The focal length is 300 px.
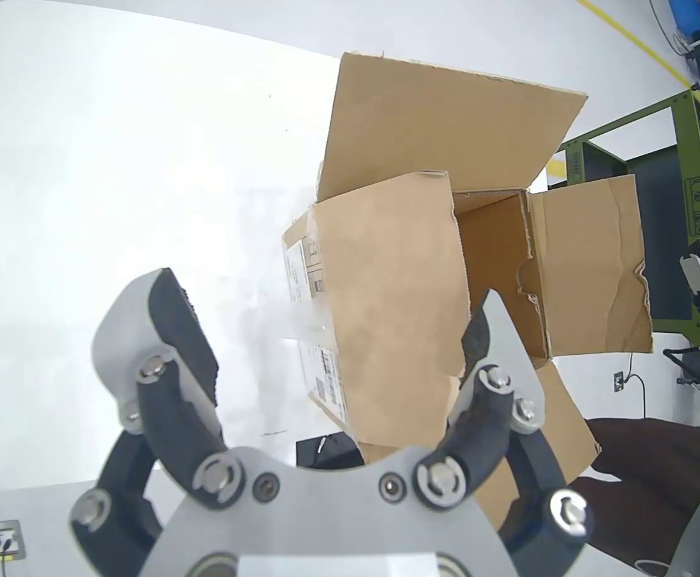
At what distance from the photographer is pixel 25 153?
29.4cm

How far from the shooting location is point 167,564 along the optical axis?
4.7 cm

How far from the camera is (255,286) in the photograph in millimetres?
406

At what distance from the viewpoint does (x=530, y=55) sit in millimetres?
1701

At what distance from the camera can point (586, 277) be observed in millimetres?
391

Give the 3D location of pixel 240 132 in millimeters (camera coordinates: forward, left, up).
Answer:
(400, 155, 219)

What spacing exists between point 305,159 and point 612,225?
16.54 inches

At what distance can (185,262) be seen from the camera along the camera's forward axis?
1.210 feet

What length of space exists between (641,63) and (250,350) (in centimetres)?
394.6

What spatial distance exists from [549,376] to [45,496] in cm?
125.0

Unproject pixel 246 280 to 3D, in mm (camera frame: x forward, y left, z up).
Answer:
(401, 142, 11)

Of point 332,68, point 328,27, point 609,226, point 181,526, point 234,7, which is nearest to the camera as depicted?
point 181,526

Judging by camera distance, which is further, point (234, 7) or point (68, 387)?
point (234, 7)

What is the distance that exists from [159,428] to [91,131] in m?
0.435

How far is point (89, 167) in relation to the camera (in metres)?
0.323

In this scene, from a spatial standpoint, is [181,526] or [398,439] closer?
[181,526]

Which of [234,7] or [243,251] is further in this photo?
[234,7]

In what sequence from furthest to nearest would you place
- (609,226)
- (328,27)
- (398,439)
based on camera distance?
(328,27) > (609,226) > (398,439)

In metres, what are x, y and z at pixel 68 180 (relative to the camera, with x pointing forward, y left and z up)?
(0.314, 0.332, 0.127)

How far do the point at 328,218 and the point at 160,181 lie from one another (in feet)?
0.889

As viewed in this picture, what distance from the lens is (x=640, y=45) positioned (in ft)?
7.772

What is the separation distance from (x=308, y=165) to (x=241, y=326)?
256mm

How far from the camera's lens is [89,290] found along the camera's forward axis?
32.3 centimetres
